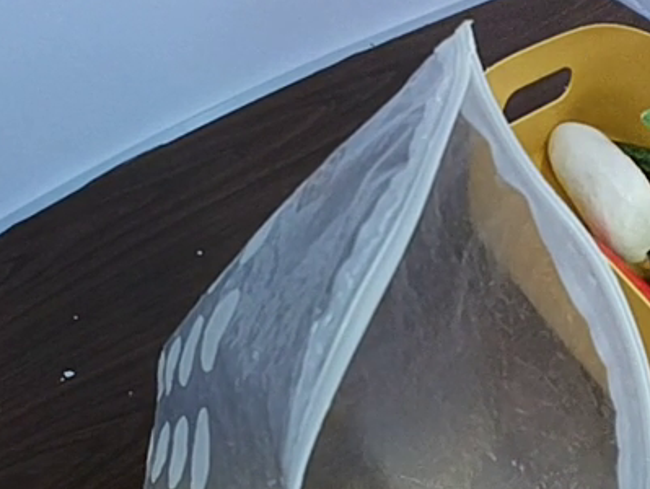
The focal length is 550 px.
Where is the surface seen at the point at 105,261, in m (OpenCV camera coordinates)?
(-0.179, 0.014, 0.421)

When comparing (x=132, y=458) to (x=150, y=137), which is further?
(x=150, y=137)

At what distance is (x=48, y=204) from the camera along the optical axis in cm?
46.7

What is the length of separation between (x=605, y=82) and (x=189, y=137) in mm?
376

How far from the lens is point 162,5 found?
43.1 centimetres

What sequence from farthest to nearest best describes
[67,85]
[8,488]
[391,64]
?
[391,64] > [67,85] > [8,488]

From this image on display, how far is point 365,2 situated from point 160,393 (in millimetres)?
445

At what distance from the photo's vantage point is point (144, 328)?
0.383 meters

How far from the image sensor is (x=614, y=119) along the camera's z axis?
430 millimetres

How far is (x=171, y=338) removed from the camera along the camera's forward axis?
35.5cm

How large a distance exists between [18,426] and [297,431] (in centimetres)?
34.8

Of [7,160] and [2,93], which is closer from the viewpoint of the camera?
[2,93]

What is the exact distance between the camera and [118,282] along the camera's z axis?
1.341 feet

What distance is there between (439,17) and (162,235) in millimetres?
406

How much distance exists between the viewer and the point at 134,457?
327 mm

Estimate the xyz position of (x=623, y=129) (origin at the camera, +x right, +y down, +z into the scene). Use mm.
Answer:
(266, -100, 432)

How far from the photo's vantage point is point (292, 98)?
1.696ft
